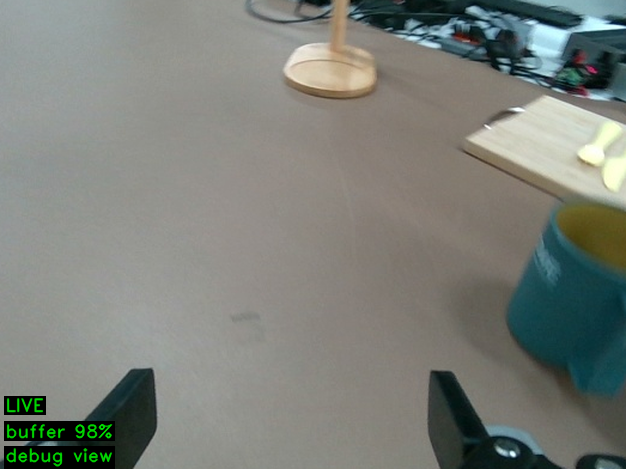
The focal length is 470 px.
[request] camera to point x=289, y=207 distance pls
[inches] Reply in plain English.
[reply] The range from the camera to point x=289, y=207 is 17.5 inches.
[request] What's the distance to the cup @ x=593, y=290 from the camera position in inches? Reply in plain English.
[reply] The camera's distance to the cup @ x=593, y=290 comes out to 10.8 inches.
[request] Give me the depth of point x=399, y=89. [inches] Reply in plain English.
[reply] In camera coordinates, point x=399, y=89 has a depth of 27.5 inches.
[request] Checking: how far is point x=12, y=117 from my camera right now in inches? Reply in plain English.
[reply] From where the picture was taken, point x=12, y=117 is about 21.0 inches away.
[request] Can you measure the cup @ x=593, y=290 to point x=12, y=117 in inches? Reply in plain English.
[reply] Between the cup @ x=593, y=290 and point x=12, y=117, the distance is 23.6 inches.
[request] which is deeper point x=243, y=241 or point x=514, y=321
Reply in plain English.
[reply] Of the two, point x=243, y=241 and point x=514, y=321, the farther is point x=243, y=241.
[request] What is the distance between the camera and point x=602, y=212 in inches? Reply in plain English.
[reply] The range from the camera to point x=602, y=212 is 12.6 inches.
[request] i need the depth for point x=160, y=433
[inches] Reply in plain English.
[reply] The distance between the lens and point x=160, y=433 is 10.6 inches.
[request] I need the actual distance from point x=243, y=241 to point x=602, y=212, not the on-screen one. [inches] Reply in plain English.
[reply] The 3D distance between point x=243, y=241 and point x=602, y=212 comes to 10.9 inches.
